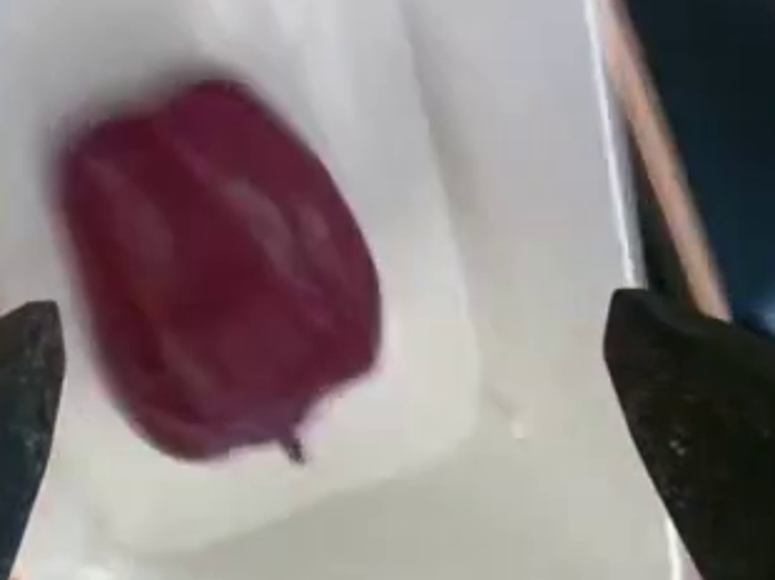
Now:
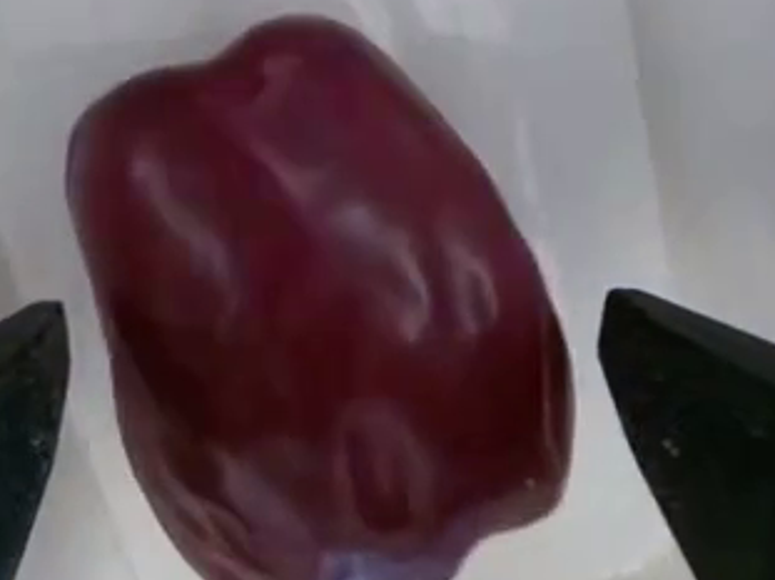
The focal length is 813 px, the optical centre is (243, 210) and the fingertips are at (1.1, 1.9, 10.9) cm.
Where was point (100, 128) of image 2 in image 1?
[89, 145]
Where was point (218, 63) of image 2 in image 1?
[162, 106]
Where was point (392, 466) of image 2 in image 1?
[274, 347]
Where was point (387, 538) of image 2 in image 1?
[270, 391]
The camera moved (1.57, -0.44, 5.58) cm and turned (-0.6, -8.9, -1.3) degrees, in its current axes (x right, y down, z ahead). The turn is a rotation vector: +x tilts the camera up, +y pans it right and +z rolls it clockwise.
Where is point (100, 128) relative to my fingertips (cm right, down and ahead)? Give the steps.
In image 1: (89, 145)
Lens distortion: small
Without the rotation = (89, 145) rotated by (0.6, 8.9, 1.3) degrees = (219, 136)
Disparity in x = 219 - 100 = 119 px
Pixels from centre = 219 - 243 = -24 px
Depth = (focal length × move right - pixels from centre × move ahead) / disparity = (813 × 1.57 - (-24) × 5.58) / 119 = (1276.41 - (-133.92)) / 119 = 1410.33 / 119 = 11.9 cm
Right of the camera = (x - centre x) × depth / focal length = (100 - 243) × 11.9 / 813 = -2.1 cm
Down from the camera = (y - centre y) × depth / focal length = (128 - 210) × 11.9 / 813 = -1.2 cm
Offset = (right, down, depth) - fingertips = (-2.1, -1.2, 11.9) - (1.1, 1.9, 10.9) = (-3.2, -3.1, 1.0) cm
Would closing now pinch that exact spot? no
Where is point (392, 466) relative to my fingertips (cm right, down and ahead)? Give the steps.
In image 1: (274, 347)
Lens distortion: small
Without the rotation = (274, 347) rotated by (0.6, 8.9, 1.3) degrees = (399, 343)
Disparity in y = 343 - 466 = -123 px
Pixels from centre = 343 - 210 = 133 px
Depth = (focal length × move down - pixels from centre × move ahead) / disparity = (813 × (-0.44) - 133 × 5.58) / (-123) = (-357.72 - 742.14) / (-123) = -1099.86 / (-123) = 8.9 cm
Right of the camera = (x - centre x) × depth / focal length = (392 - 243) × 8.9 / 813 = 1.6 cm
Down from the camera = (y - centre y) × depth / focal length = (466 - 210) × 8.9 / 813 = 2.8 cm
Offset = (right, down, depth) - fingertips = (1.6, 2.8, 8.9) - (1.1, 1.9, 10.9) = (0.5, 0.9, -2.0) cm
Would closing now pinch that exact spot? yes
